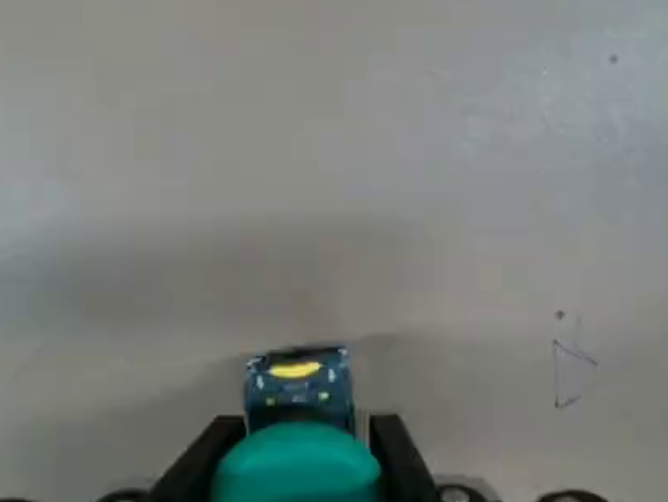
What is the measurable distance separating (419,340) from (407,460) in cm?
6.9

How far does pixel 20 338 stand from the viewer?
0.683ft

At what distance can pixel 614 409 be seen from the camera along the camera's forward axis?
0.203m

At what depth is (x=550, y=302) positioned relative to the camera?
0.658ft

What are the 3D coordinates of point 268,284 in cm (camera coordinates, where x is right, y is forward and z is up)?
(-2.1, 20.3, -1.0)

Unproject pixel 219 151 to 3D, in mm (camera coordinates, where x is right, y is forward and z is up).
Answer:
(-36, 200, 31)

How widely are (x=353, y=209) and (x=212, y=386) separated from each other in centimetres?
7.3

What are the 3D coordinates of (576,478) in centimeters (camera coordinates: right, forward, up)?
(7.8, 20.6, -7.3)

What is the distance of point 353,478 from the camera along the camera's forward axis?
133mm

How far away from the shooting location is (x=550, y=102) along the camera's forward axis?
194mm

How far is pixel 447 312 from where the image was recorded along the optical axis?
20.2cm

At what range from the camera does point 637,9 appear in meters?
0.190

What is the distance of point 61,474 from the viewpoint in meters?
0.212

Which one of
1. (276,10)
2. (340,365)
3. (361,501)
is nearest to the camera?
(361,501)

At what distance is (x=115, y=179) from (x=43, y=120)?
0.030 metres

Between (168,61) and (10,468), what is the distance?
14.2cm

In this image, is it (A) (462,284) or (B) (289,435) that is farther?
(A) (462,284)

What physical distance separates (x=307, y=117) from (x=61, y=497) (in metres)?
0.147

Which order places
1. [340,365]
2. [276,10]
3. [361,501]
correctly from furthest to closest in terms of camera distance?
[276,10] → [340,365] → [361,501]

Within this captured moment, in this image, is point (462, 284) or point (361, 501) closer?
point (361, 501)

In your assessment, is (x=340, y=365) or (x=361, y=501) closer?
(x=361, y=501)

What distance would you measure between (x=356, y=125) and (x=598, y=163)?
7.6 cm

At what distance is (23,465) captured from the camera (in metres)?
0.212
